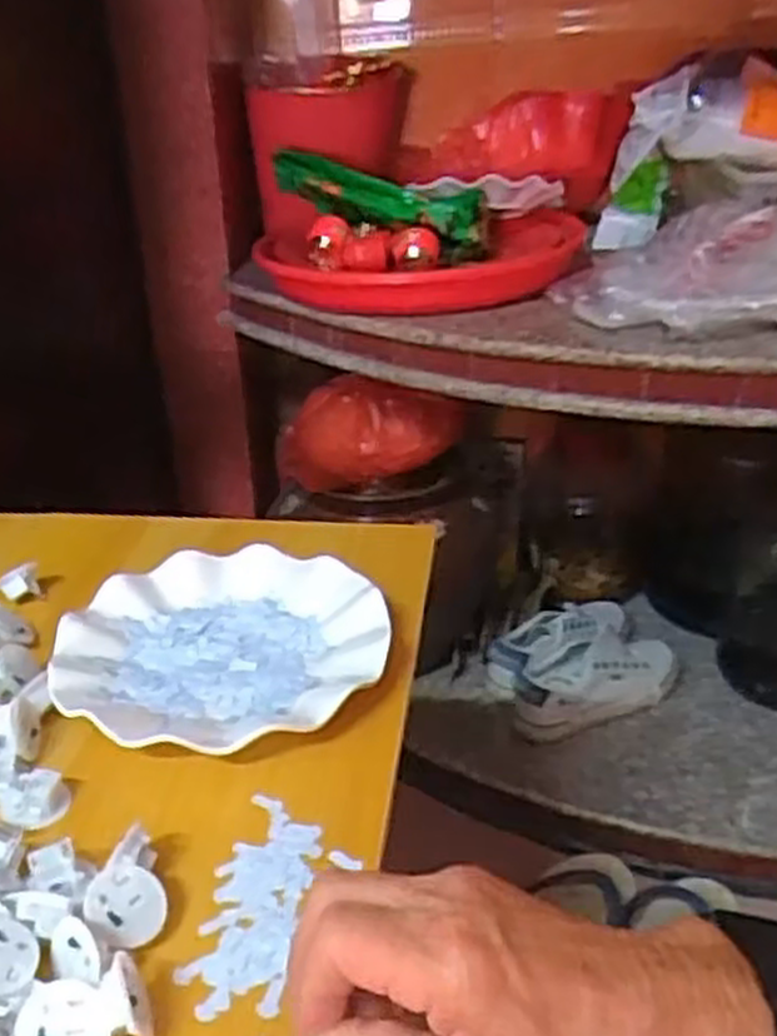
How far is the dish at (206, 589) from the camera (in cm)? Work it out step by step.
Endpoints: (47, 666), (391, 635)
Real span: about 19.5 cm
Span in the image = sqrt((391 - 47)^2 + (666 - 635)^2) = 345 px
Focal length: about 1000 px
Distance = focal length * real span / span in the image = 1000 * 19.5 / 345 = 56.5 cm
